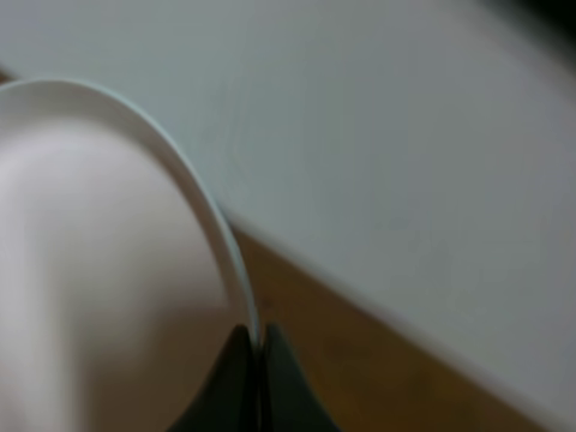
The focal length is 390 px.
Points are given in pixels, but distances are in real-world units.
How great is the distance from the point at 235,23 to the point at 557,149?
0.380 m

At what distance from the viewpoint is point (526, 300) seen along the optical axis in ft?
1.858

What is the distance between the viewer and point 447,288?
577mm

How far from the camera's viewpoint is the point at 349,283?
1.904 ft

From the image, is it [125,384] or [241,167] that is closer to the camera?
[125,384]

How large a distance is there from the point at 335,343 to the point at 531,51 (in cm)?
38.0

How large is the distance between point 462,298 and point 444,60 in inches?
13.14

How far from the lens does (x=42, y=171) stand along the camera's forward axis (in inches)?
4.65

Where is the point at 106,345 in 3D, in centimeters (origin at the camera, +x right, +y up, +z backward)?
(-5.9, -4.2, -12.1)

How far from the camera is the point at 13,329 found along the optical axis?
0.129 m

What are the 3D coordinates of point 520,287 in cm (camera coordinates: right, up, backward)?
(31.2, -9.7, -55.5)

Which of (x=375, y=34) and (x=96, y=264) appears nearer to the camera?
(x=96, y=264)

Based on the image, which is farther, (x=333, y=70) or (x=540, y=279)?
(x=540, y=279)

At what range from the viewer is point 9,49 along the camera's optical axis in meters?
0.473

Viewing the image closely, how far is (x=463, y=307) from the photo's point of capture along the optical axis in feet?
1.942

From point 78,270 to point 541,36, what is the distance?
47.1 cm

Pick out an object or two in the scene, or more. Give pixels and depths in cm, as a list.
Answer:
- pale wall (447,144): 46.6 cm

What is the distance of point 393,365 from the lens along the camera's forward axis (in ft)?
1.702
